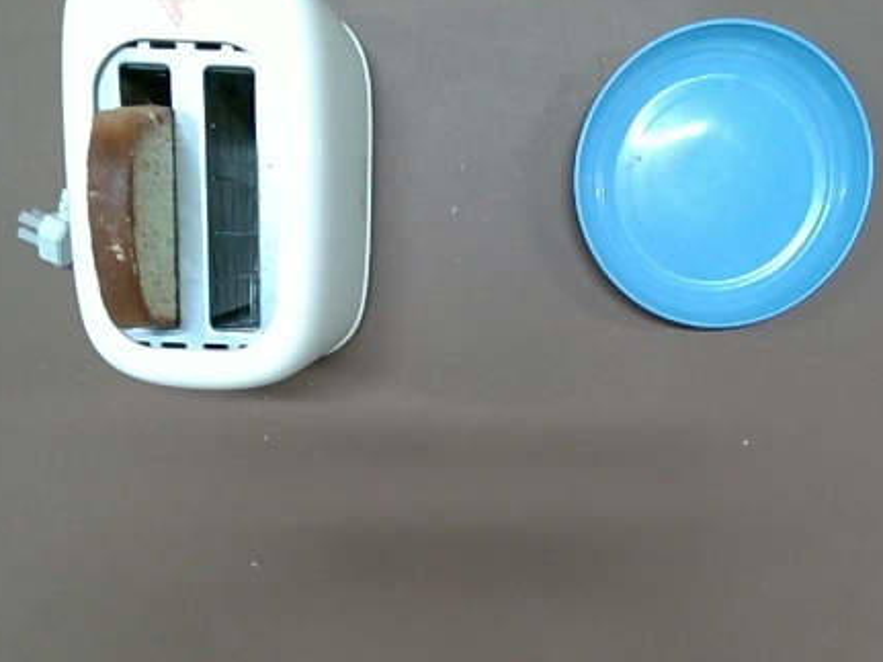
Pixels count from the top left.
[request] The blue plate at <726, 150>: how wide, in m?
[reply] 0.196 metres
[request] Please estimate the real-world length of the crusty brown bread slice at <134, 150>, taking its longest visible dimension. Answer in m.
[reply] 0.098 metres
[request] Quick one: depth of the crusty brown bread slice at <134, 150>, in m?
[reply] 0.347 metres
